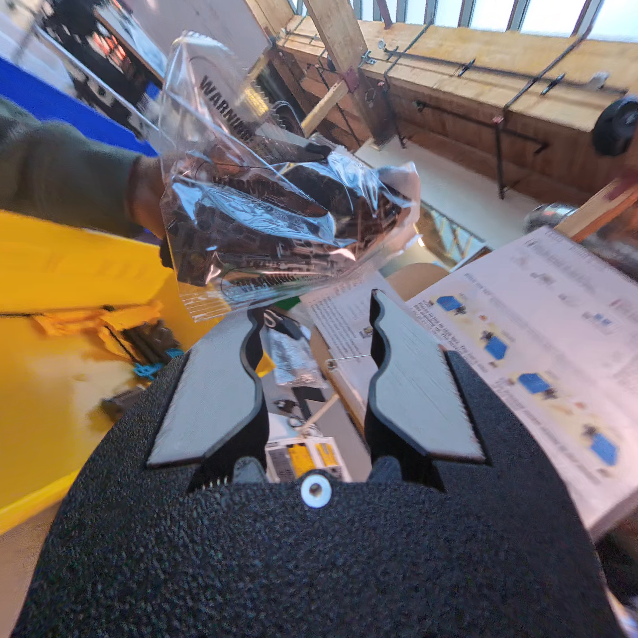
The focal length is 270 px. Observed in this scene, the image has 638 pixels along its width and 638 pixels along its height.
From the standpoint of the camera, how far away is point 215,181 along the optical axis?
0.12m

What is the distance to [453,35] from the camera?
374.4cm

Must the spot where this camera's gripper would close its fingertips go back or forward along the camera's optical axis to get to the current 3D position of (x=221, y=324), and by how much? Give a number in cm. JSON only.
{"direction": "back", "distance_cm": 4.7}

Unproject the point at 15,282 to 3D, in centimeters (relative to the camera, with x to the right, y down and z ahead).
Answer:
(-27.9, -3.4, 24.6)

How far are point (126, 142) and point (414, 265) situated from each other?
0.65 m

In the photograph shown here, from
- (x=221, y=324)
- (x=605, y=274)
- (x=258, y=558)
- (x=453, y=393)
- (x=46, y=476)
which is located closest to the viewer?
(x=258, y=558)

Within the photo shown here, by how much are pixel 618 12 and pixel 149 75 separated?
4296 mm

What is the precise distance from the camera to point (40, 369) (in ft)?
0.81

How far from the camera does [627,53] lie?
2454 millimetres

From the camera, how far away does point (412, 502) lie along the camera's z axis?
1.97 inches

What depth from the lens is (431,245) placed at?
4.57m

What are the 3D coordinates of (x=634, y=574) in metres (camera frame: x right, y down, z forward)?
(1.691, 1.372, 1.436)

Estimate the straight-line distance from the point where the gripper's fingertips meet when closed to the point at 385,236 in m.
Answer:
0.05

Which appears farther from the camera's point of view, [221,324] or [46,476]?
[46,476]

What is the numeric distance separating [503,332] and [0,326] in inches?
21.16

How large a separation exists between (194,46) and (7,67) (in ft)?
1.66

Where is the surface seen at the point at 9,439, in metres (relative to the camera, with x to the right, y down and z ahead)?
(-0.234, 0.091, 0.202)

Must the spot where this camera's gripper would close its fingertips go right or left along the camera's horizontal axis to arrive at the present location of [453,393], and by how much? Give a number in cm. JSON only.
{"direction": "right", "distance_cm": 3.9}

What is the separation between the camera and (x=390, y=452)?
0.232 feet

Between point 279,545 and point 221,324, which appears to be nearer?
point 279,545

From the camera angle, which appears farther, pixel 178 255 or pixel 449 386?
pixel 178 255

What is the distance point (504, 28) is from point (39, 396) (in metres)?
5.55

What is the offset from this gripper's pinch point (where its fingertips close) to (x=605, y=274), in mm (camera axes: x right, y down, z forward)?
(426, -52, 246)

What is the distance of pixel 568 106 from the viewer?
257.0 cm

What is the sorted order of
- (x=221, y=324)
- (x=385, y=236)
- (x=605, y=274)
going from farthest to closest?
(x=605, y=274), (x=385, y=236), (x=221, y=324)

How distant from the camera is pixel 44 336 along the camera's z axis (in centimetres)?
26.8

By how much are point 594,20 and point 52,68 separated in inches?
188.62
